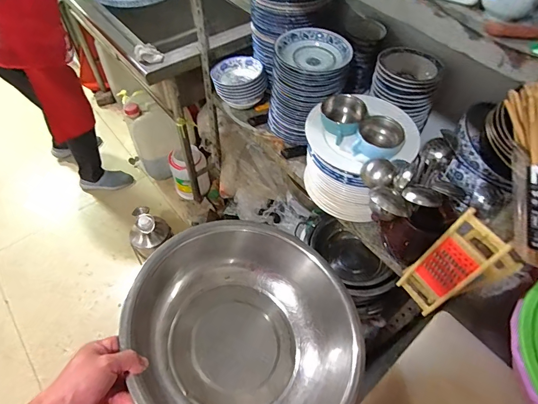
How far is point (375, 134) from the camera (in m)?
0.77
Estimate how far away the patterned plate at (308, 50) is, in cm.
91.8
